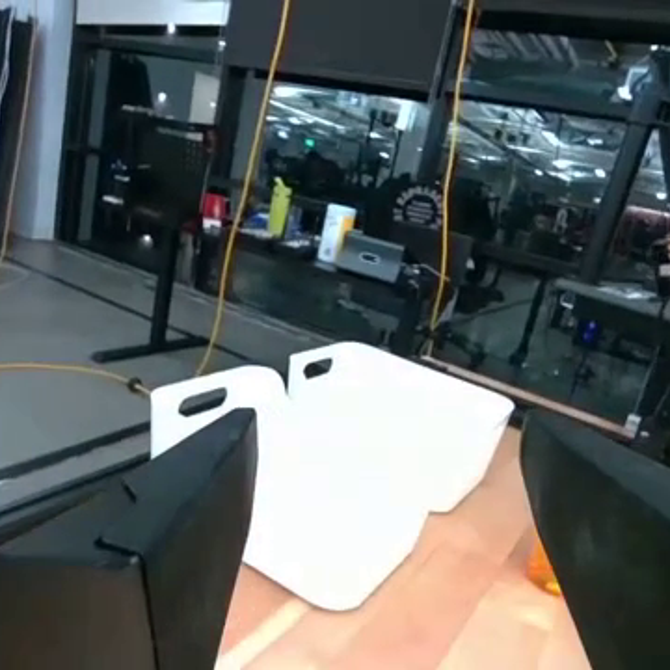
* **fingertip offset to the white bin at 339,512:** Left by 0.008 m, down by 0.235 m, forward by 0.305 m
